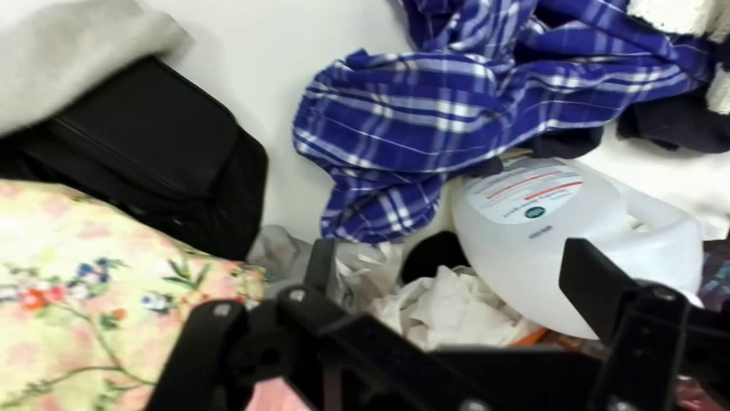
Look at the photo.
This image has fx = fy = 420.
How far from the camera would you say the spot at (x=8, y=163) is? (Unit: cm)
About 39.1 cm.
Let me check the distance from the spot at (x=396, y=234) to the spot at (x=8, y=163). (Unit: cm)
About 37.9 cm.
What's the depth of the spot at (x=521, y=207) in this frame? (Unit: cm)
About 38.2 cm.
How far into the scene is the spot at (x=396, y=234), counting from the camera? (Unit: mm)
About 455 mm.
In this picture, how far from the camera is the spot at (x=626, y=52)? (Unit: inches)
About 13.8 in.
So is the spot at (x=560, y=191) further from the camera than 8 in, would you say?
Yes.
